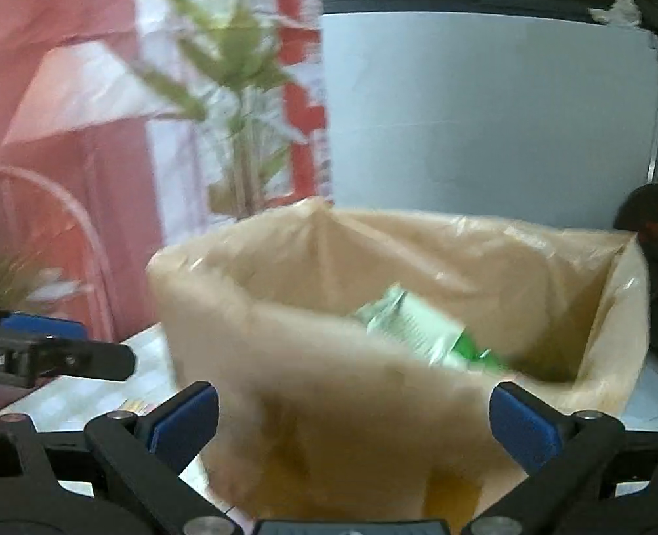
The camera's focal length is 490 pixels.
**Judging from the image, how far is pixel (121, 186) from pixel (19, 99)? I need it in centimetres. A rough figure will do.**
20cm.

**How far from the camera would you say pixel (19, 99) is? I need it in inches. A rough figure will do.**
20in.

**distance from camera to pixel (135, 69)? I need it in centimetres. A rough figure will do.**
63cm.

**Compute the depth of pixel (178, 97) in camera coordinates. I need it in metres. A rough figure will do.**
0.69m.

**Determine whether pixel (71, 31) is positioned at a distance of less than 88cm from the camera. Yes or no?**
Yes.

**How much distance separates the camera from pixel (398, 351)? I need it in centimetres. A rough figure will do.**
20cm.

